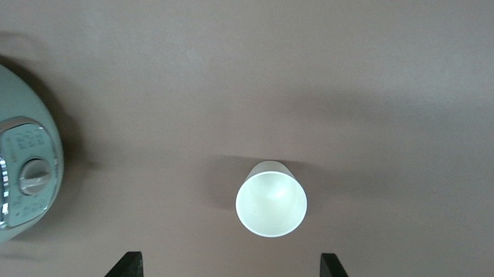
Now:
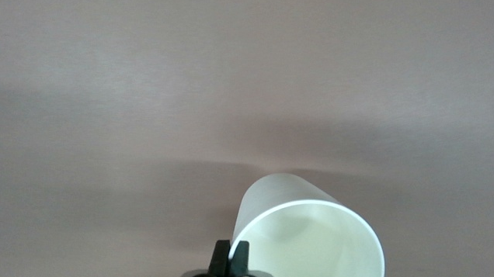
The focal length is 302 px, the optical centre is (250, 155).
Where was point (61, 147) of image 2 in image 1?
[199, 107]
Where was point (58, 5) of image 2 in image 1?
[201, 16]
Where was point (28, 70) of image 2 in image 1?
[181, 59]
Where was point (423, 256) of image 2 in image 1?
[434, 183]
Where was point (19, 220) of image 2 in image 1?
[171, 154]
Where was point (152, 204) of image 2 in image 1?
[255, 145]
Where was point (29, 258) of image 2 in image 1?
[177, 179]
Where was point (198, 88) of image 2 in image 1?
[288, 69]
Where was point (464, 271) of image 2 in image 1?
[463, 194]
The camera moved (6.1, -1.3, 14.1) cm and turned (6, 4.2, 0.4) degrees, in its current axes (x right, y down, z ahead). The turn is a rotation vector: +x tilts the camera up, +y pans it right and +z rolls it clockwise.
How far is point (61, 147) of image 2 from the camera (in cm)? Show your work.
Same point in image 1: (199, 107)
Lens distortion: small
Corrected for the turn = (199, 107) rotated by (-6, -4.2, -0.4) degrees = (176, 139)
Parallax in x = 176 − 61 = 115 px
Pixels from centre = 176 − 250 = -74 px
Depth = (focal length × move right − pixels from centre × move ahead) / parallax = (302 × 6.1 − (-74) × 14.1) / 115 = (1842.2 − (-1043.4)) / 115 = 2885.6 / 115 = 25.1 cm
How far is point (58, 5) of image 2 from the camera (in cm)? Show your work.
Same point in image 1: (201, 16)
Lens distortion: small
Corrected for the turn = (201, 16) rotated by (-6, -4.2, -0.4) degrees = (180, 51)
Parallax in x = 180 − 58 = 122 px
Pixels from centre = 180 − 250 = -70 px
Depth = (focal length × move right − pixels from centre × move ahead) / parallax = (302 × 6.1 − (-70) × 14.1) / 122 = (1842.2 − (-987)) / 122 = 2829.2 / 122 = 23.2 cm
